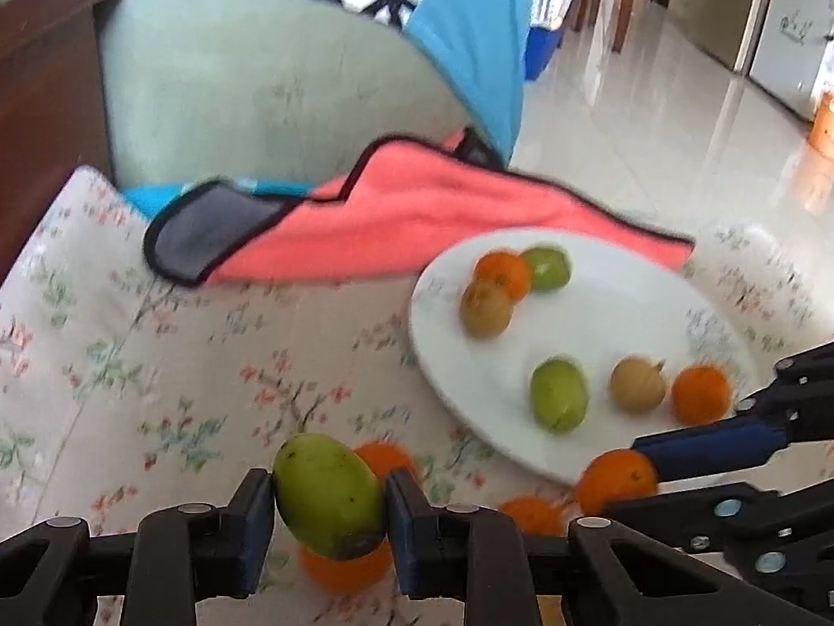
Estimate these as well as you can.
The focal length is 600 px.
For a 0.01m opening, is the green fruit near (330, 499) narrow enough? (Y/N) N
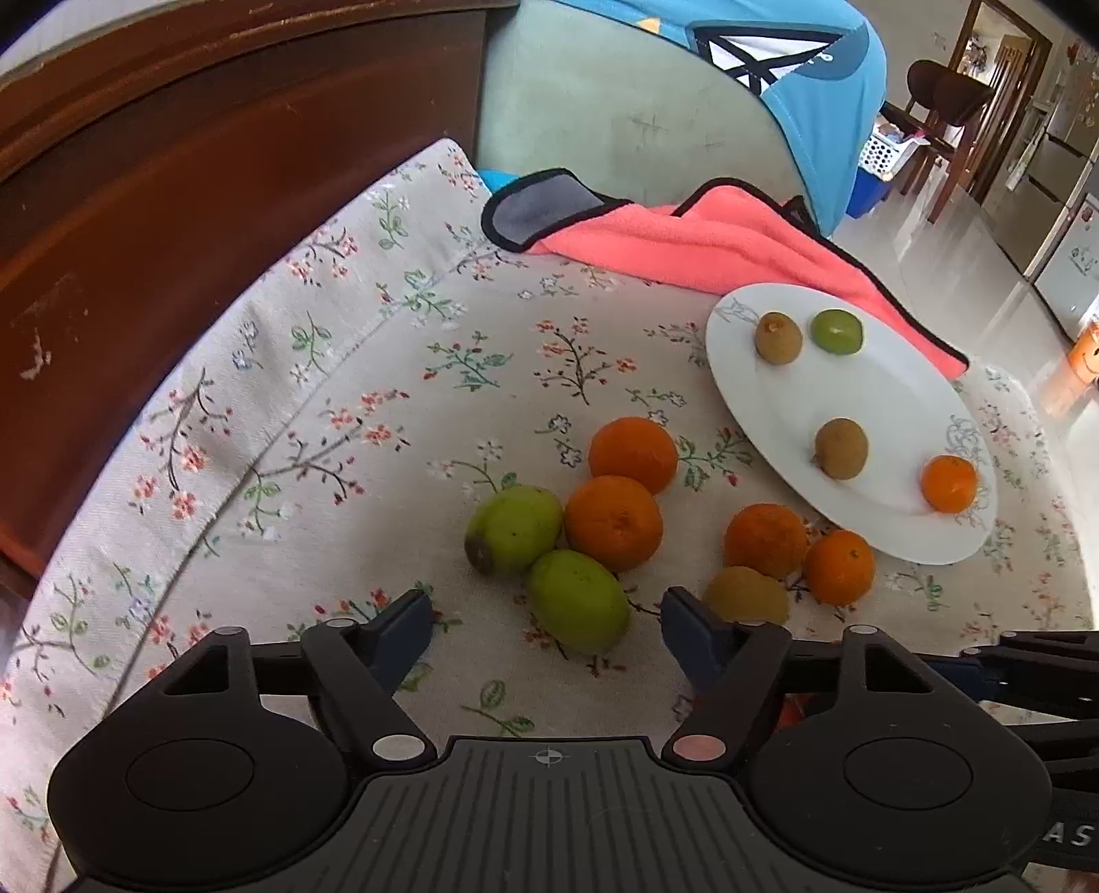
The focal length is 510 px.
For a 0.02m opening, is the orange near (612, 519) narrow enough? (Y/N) N
